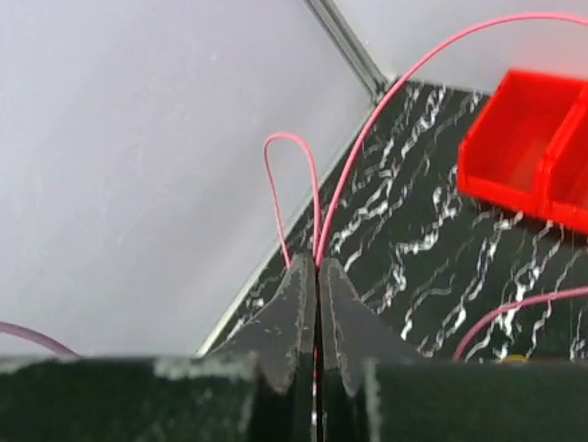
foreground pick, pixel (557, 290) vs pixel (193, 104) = pixel (557, 290)
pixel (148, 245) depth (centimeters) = 82.6
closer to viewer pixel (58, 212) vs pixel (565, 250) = pixel (565, 250)
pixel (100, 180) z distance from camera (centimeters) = 74.4
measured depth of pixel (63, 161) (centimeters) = 70.4
